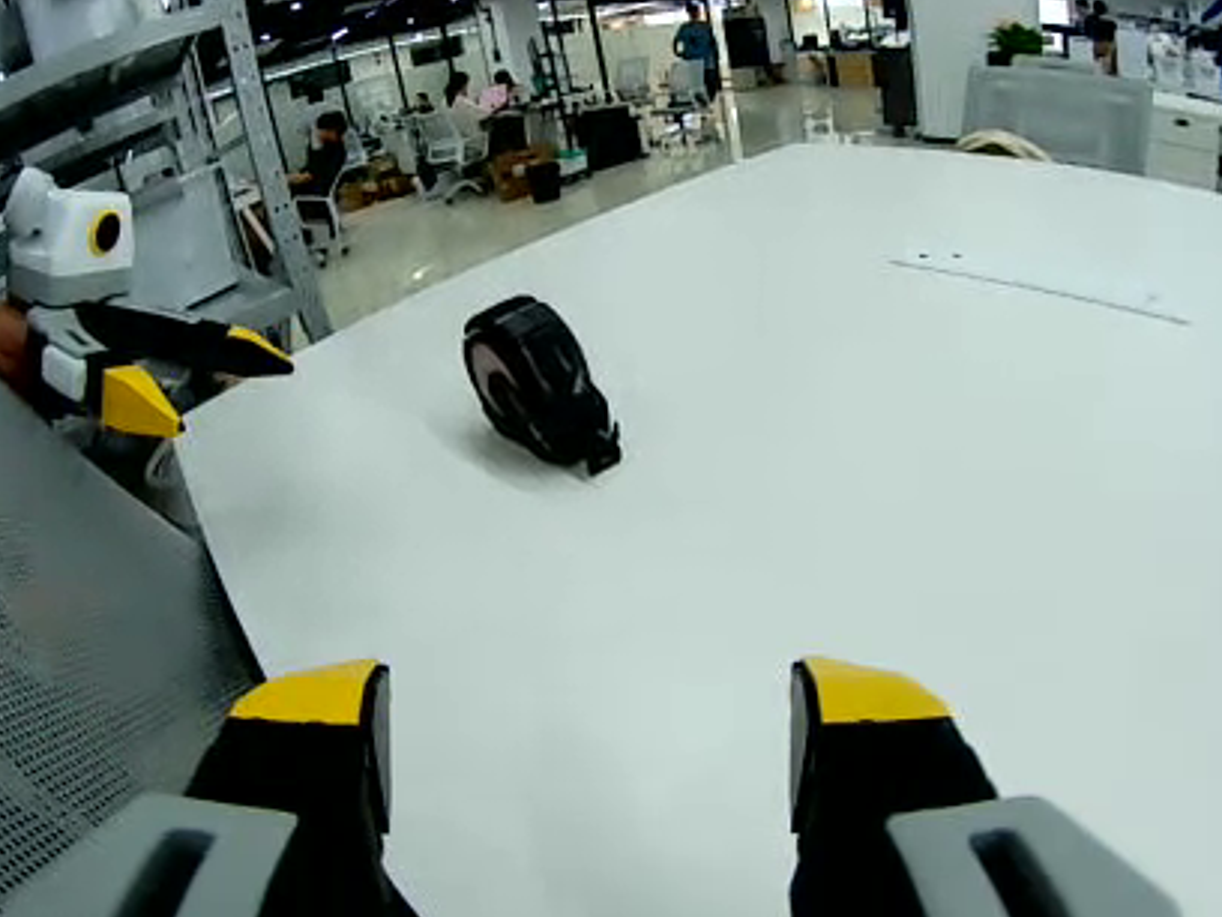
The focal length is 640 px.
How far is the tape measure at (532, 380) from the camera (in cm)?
36.3
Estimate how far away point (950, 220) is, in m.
0.618
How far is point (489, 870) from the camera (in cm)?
15.6
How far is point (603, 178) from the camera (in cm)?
446.1
